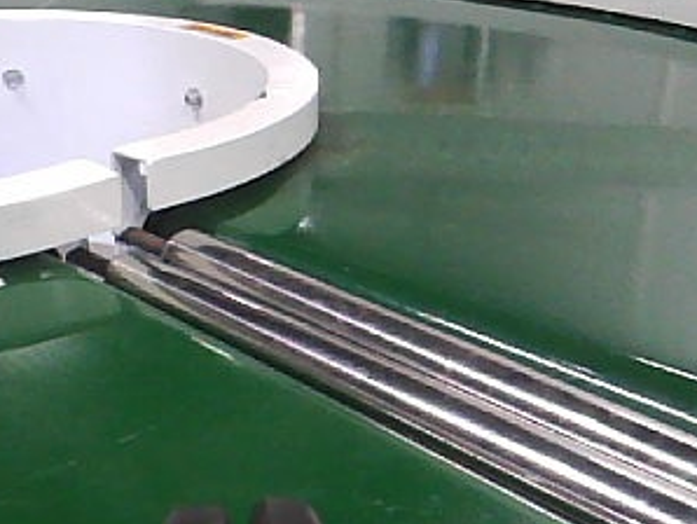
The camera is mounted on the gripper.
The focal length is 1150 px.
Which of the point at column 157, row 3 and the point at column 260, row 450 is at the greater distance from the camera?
point at column 157, row 3
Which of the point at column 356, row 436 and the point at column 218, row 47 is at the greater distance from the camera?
point at column 218, row 47
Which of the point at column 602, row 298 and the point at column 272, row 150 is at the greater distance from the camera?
point at column 272, row 150
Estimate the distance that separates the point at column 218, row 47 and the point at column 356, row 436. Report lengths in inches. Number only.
23.7
